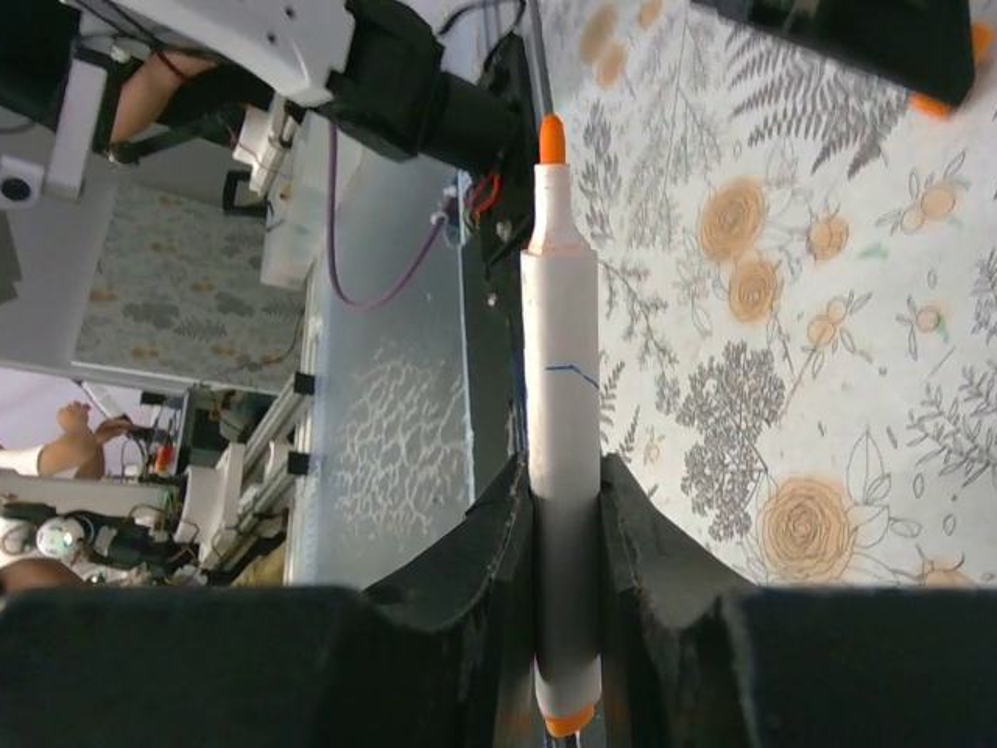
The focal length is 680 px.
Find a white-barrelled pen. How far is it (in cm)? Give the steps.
Location: (561, 359)
Edge pixels: (526, 431), (598, 429)
Size in the image = sqrt((598 - 526)^2 + (431 - 429)^2) = 72 px
Real size: about 1.2 cm
Depth = focal length * real size / size in the image = 680 * 1.2 / 72 = 11.3 cm
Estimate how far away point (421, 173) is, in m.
0.674
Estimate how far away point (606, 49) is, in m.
0.438
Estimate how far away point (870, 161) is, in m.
0.262
